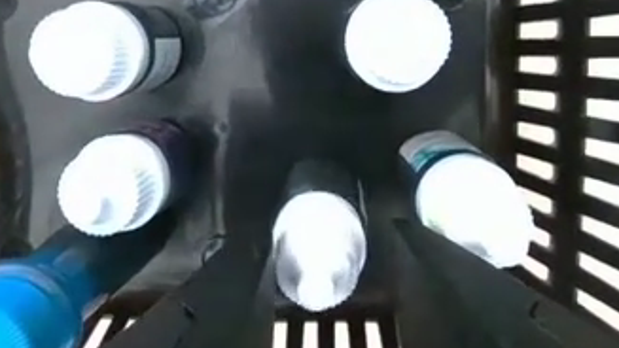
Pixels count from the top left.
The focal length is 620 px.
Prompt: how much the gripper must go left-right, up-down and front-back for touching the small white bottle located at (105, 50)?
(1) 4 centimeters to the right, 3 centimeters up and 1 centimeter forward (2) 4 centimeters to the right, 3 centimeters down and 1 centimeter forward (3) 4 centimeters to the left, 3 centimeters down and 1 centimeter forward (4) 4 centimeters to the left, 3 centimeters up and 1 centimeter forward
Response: (4) 4 centimeters to the left, 3 centimeters up and 1 centimeter forward

